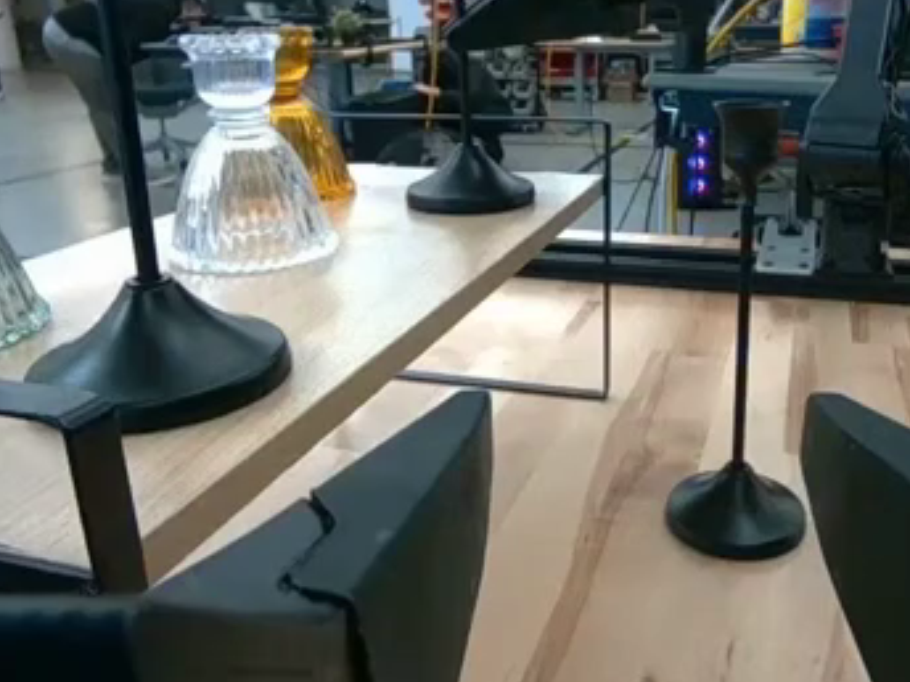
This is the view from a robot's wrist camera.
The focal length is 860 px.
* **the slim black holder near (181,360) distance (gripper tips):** 0.181 metres
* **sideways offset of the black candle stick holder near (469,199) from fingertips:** Left by 0.068 metres
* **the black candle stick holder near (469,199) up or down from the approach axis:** Down
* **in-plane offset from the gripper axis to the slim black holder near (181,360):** Left by 0.123 metres, then down by 0.050 metres
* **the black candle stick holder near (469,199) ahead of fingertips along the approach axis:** 0.360 metres
